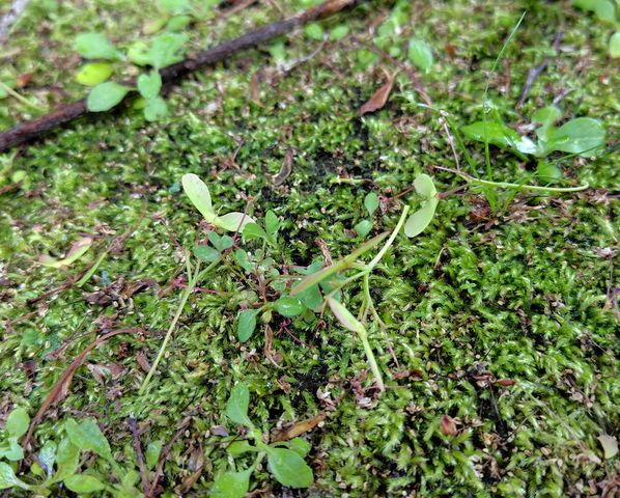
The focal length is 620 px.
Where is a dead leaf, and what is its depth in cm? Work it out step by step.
Location: (299, 429)
Opposite edges: (272, 441), (325, 416)
Size in the image = √((325 − 272)² + (441 − 416)²) = 59 px
Actual size ≈ 1.8 cm
Depth = focal length × actual size / size in the image = 620 × 1.8 / 59 = 18.9 cm
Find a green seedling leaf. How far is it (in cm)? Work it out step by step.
Location: (337, 266)
Opposite edges: (290, 294), (389, 233)
Size in the image = √((389 − 290)² + (294 − 233)²) = 116 px
Actual size ≈ 3.4 cm
Depth = focal length × actual size / size in the image = 620 × 3.4 / 116 = 18.2 cm
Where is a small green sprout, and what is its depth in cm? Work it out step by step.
Location: (207, 208)
Opposite edges: (181, 180), (243, 230)
Size in the image = √((243 − 181)² + (230 − 180)²) = 80 px
Actual size ≈ 2.7 cm
Depth = focal length × actual size / size in the image = 620 × 2.7 / 80 = 20.9 cm
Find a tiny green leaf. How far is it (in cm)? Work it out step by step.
Location: (578, 137)
Opposite edges: (546, 143), (604, 133)
Size in the image = √((604 − 546)² + (143 − 133)²) = 59 px
Actual size ≈ 2.1 cm
Depth = focal length × actual size / size in the image = 620 × 2.1 / 59 = 22.1 cm
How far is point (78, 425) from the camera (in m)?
0.185
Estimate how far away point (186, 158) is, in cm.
24.3
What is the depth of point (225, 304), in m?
0.209
